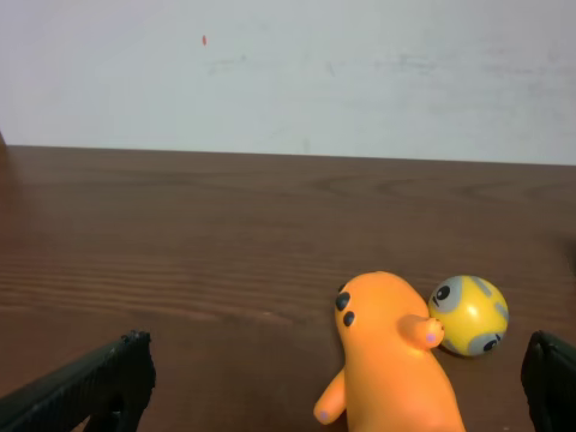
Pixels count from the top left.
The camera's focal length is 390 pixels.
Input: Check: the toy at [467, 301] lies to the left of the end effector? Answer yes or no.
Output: No.
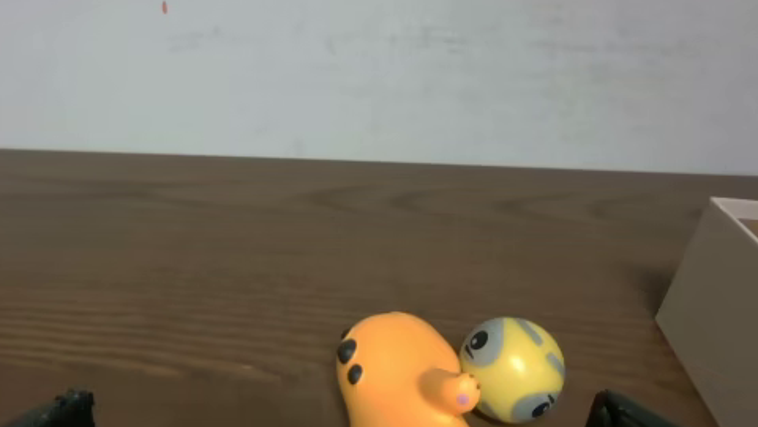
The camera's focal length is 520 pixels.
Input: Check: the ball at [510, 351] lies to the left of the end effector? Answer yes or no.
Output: No.
